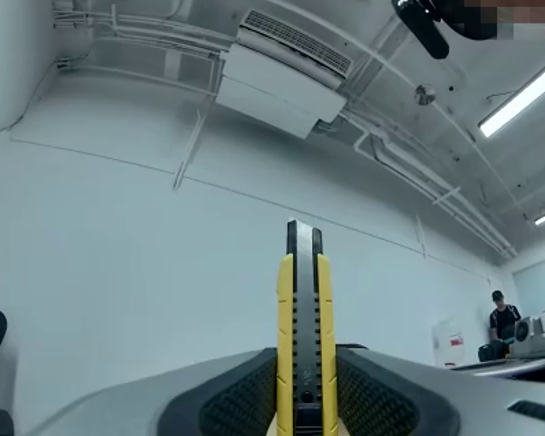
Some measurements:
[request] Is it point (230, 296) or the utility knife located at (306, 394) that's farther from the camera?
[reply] Point (230, 296)
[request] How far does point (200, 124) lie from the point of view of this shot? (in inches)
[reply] 66.2 inches
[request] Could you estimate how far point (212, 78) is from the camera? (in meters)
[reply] 1.824 meters
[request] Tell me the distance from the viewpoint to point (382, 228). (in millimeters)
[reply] 1945 millimeters
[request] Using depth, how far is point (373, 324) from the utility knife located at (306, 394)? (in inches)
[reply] 64.6 inches
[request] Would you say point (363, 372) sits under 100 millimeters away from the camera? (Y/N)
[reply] Y
